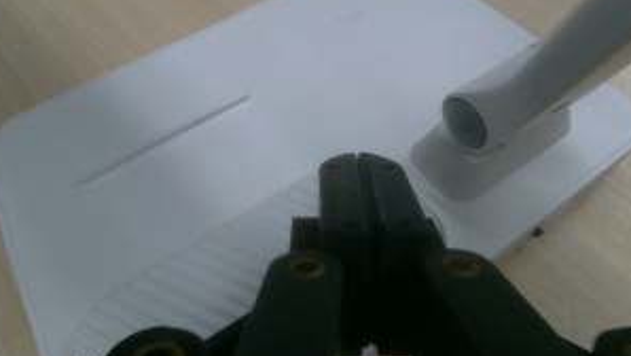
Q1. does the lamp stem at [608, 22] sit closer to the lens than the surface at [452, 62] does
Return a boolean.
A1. true

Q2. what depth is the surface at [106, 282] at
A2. Measured from the camera, the surface at [106, 282] is 0.115 m away.

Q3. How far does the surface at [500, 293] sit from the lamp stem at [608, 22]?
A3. From the lamp stem at [608, 22] to the surface at [500, 293] it is 0.042 m.

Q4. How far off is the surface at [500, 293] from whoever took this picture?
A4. The depth of the surface at [500, 293] is 0.063 m.

